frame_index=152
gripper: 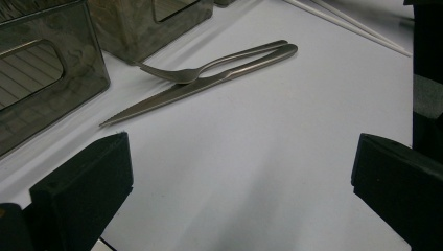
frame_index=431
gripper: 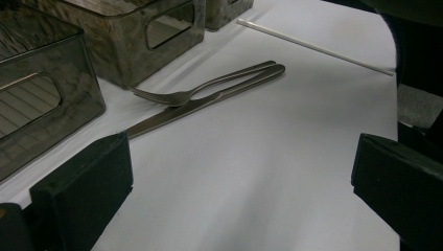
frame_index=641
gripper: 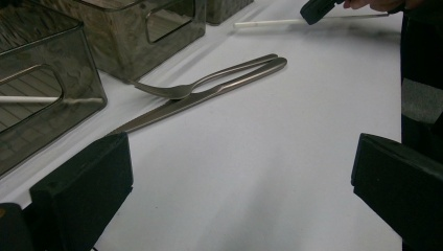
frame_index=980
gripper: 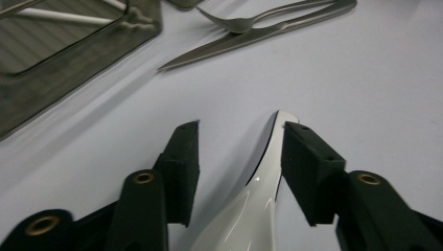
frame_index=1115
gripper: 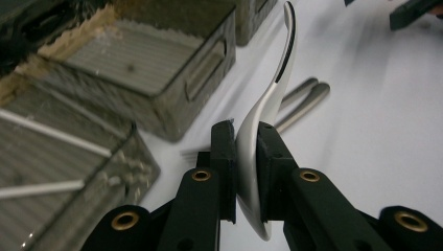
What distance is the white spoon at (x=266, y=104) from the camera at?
10.0 cm
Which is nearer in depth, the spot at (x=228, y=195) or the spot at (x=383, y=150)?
the spot at (x=228, y=195)
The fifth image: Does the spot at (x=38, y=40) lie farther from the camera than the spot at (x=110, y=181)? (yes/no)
yes
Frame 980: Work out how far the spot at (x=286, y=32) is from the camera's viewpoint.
22.0 cm
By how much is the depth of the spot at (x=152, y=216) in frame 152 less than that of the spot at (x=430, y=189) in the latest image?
5.7 cm
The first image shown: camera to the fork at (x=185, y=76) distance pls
22.1 cm
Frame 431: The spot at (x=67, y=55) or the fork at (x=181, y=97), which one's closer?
the spot at (x=67, y=55)
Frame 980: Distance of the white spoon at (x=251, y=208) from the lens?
13.3 cm
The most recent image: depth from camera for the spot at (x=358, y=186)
20.6 cm
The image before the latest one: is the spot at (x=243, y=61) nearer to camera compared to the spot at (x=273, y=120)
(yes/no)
no
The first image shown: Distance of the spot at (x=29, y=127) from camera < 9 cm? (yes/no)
no
